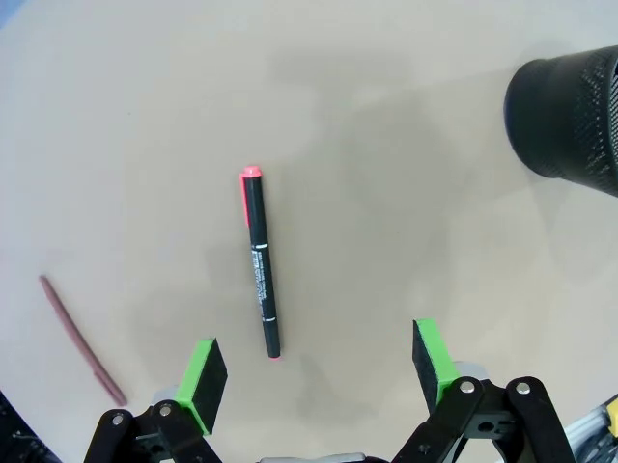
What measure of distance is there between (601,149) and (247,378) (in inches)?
10.77

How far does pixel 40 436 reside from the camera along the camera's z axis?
0.331 metres

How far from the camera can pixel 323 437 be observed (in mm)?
277

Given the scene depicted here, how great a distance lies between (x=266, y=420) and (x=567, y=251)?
280 millimetres

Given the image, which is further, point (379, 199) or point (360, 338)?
point (360, 338)

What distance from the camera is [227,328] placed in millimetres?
245

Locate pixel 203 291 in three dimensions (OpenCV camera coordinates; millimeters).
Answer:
(-76, 37, 236)

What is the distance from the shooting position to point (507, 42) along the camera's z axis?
17.4 cm

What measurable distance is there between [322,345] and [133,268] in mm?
149

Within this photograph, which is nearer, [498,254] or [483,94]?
[483,94]

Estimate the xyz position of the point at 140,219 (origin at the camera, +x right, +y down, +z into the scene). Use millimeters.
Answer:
(-119, -14, 223)

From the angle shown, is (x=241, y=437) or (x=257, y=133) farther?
(x=241, y=437)

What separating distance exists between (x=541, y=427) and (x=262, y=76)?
212mm

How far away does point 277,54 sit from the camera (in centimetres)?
18.7

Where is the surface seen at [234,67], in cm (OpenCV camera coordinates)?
(-4.7, -10.4, 19.0)

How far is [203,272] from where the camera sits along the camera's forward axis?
0.232 metres

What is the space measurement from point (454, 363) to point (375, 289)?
120mm

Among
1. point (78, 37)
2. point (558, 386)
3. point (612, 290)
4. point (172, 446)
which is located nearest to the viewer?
point (172, 446)

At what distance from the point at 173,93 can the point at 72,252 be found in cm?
15.1

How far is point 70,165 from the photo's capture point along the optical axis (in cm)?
21.3

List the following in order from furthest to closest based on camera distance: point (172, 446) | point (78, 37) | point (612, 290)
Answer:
point (612, 290) → point (78, 37) → point (172, 446)

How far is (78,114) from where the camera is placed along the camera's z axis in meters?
0.201

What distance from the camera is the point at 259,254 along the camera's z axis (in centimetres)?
21.5
